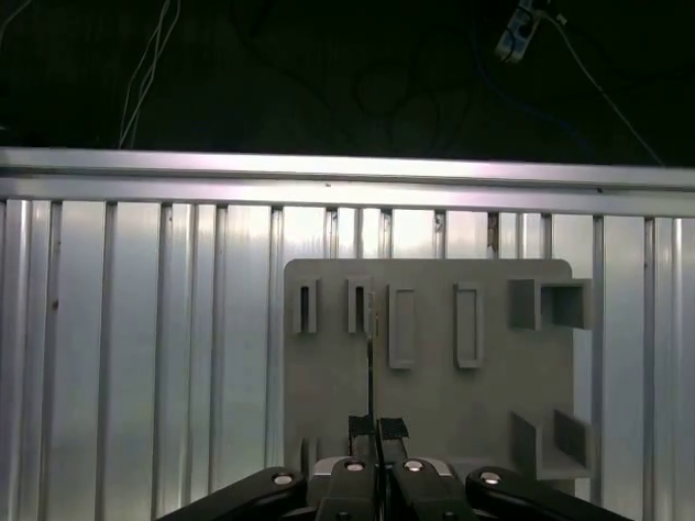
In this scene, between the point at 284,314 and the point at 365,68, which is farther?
the point at 365,68

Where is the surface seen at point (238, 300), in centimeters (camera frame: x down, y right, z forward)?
(2.9, -7.9, 31.4)

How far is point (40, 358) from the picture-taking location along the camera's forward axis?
0.307 metres

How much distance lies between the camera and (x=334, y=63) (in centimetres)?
117.3

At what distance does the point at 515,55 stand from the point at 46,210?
1.208 metres

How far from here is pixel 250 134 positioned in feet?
3.792

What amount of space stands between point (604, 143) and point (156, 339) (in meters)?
1.265

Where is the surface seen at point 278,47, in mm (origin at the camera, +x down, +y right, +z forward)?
(-571, -184, 1172)

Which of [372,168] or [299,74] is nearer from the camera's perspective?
[372,168]

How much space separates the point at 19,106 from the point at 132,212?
1163 millimetres

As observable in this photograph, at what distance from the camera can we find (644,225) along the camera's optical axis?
1.079 ft

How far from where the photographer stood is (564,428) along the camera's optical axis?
29.3cm

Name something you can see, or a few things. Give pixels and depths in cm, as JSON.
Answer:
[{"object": "grey tray", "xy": [437, 395], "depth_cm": 30.6}]

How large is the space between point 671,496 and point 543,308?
0.558ft

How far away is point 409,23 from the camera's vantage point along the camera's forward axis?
118.5 cm

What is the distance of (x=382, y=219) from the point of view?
0.322 m

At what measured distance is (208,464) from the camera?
12.08 inches
